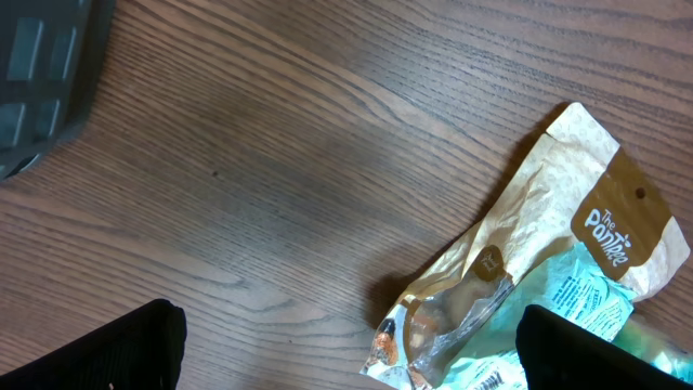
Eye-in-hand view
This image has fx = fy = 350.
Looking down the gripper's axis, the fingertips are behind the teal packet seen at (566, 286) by 0.085m.
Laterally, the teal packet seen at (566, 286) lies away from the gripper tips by 0.126m right.
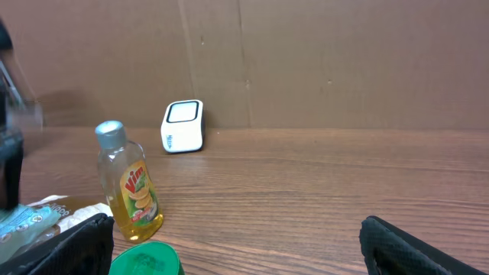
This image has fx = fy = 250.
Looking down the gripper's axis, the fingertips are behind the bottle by 0.179m.
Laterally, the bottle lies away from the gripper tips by 0.143m left.
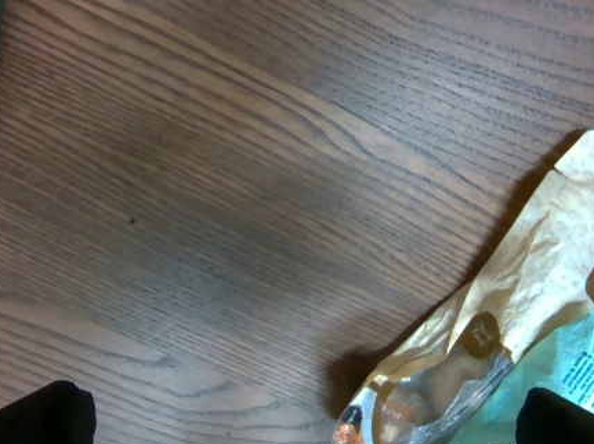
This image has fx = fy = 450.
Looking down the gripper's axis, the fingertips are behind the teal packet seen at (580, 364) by 0.085m.
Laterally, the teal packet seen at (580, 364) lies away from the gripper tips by 0.126m right.
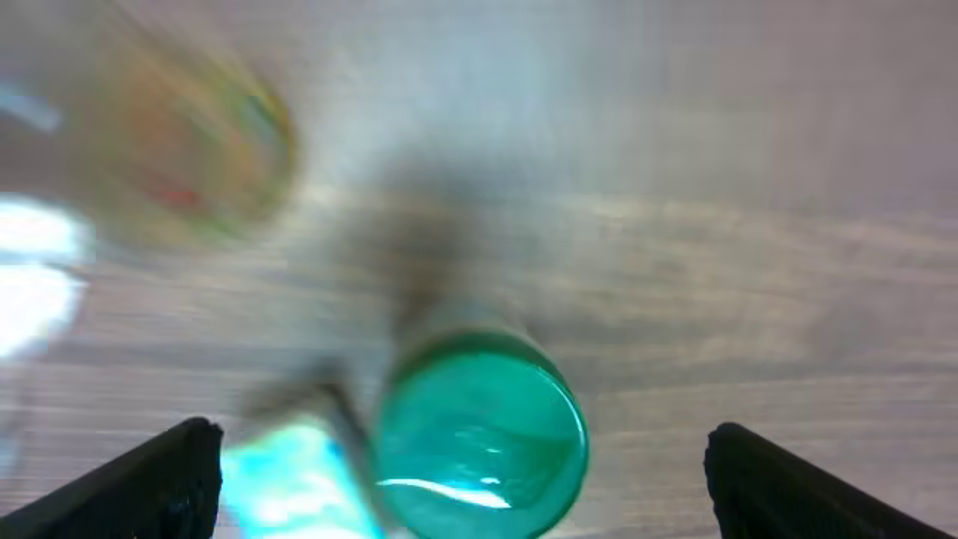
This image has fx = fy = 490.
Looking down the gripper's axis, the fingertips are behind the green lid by 0.033m.
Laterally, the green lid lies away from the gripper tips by 0.002m right.
